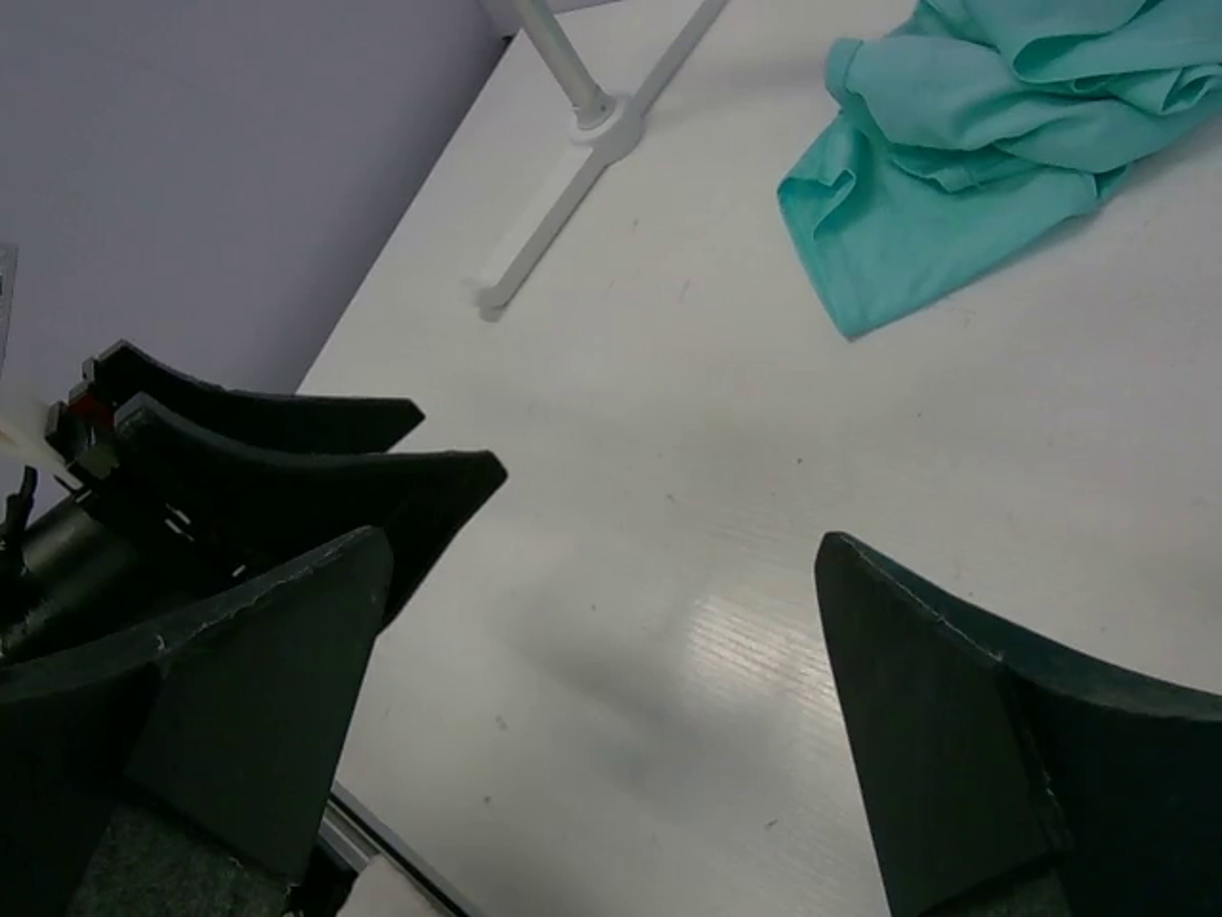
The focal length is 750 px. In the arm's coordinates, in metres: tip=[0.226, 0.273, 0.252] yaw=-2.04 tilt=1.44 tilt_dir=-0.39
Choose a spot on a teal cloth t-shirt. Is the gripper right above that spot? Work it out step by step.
Teal cloth t-shirt: pixel (995, 119)
Spot straight below the gripper: (897, 745)
Error right in the picture ≈ 0.114 m
Error up in the picture ≈ 0.289 m
Picture right, in the arm's axes = (cos(yaw), sin(yaw)) = (cos(-2.04), sin(-2.04)) = (-0.452, -0.892)
Picture up, in the arm's axes = (-sin(yaw), cos(yaw)) = (0.892, -0.452)
Move = error right × picture right + error up × picture up = 0.114 × (-0.452, -0.892) + 0.289 × (0.892, -0.452) = (0.206, -0.232) m
Goal = tip + move = (0.226, 0.273) + (0.206, -0.232) = (0.432, 0.041) m
Length of the move = √(0.206² + (-0.232)²) = 0.310 m
Lined up (within 0.02 m)? 0.310 ≥ 0.02, so no
